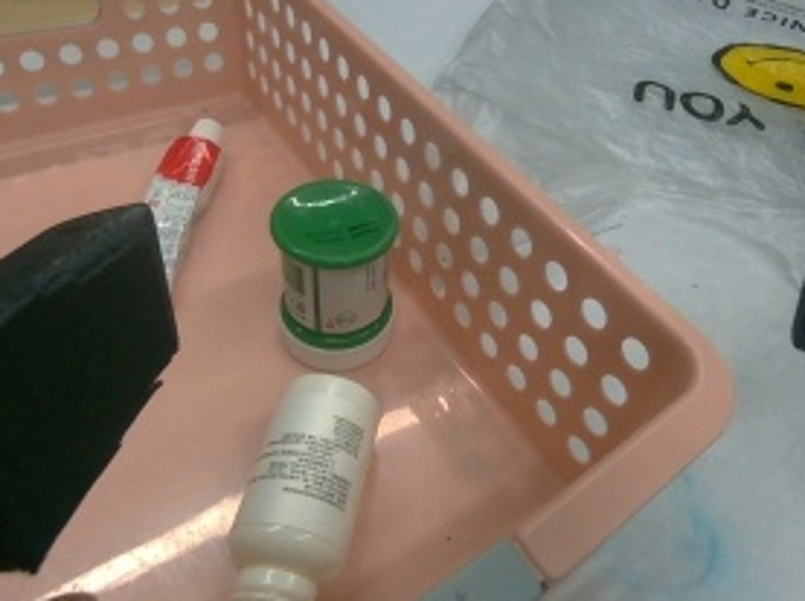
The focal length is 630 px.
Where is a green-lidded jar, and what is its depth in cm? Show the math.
Location: (335, 216)
Endpoints: (283, 275), (385, 275)
Size in pixels = 385 - 283 = 102 px
Real size ≈ 3.1 cm
Distance = focal length · real size / size in pixels = 630 · 3.1 / 102 = 19.1 cm
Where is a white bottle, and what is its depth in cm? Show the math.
Location: (292, 526)
Endpoints: (248, 483), (357, 514)
Size in pixels = √((357 - 248)² + (514 - 483)²) = 113 px
Real size ≈ 3.0 cm
Distance = focal length · real size / size in pixels = 630 · 3.0 / 113 = 16.7 cm
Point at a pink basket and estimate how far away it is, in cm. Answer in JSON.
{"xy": [550, 384], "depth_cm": 19.0}
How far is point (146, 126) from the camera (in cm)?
30.3
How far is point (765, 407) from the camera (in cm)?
23.6
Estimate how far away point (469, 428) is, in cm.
21.2
